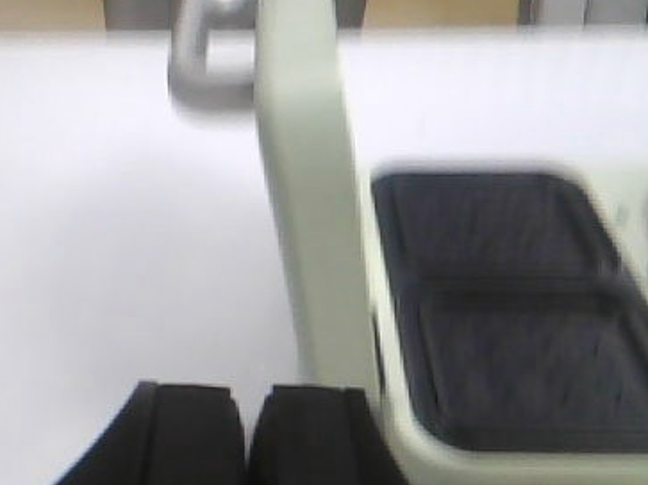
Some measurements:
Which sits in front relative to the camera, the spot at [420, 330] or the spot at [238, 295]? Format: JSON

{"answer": "spot at [420, 330]"}

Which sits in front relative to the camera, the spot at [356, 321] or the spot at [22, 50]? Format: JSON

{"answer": "spot at [356, 321]"}

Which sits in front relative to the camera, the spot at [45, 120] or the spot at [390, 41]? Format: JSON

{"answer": "spot at [45, 120]"}

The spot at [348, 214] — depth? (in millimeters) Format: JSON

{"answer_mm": 310}

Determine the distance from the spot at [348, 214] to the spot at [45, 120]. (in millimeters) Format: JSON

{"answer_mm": 517}

